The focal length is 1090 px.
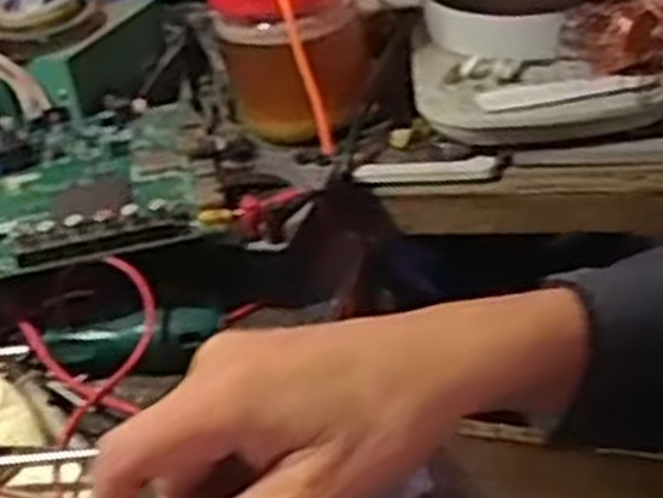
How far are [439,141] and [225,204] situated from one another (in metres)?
0.163

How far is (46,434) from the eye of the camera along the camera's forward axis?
52.4 centimetres

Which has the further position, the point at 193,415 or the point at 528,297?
the point at 528,297

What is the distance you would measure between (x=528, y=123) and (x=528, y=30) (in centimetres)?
8.0

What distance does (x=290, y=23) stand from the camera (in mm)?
670

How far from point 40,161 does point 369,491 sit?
354 millimetres

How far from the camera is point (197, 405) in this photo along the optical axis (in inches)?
14.79

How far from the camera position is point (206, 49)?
80.2cm

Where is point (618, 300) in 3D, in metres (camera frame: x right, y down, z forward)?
(0.115, 0.020, 0.432)

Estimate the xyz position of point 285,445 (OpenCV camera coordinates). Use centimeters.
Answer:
(-1.6, 6.8, 38.1)

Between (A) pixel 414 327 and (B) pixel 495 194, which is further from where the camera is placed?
(B) pixel 495 194

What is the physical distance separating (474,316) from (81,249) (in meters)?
0.234

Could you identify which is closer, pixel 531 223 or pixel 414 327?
pixel 414 327

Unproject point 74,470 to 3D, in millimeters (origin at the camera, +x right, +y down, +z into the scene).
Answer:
(-118, 102, 512)

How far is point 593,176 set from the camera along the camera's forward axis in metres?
0.645

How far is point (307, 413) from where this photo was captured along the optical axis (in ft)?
1.236

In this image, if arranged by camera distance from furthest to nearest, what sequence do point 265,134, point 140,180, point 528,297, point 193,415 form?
point 265,134, point 140,180, point 528,297, point 193,415

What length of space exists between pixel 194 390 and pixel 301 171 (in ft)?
0.932

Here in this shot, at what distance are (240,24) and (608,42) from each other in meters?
0.227

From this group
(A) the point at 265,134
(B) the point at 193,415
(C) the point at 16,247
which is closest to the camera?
(B) the point at 193,415

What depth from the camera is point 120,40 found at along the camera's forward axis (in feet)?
2.473

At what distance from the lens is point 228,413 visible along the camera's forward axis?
14.73 inches

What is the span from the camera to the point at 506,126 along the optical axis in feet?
2.114
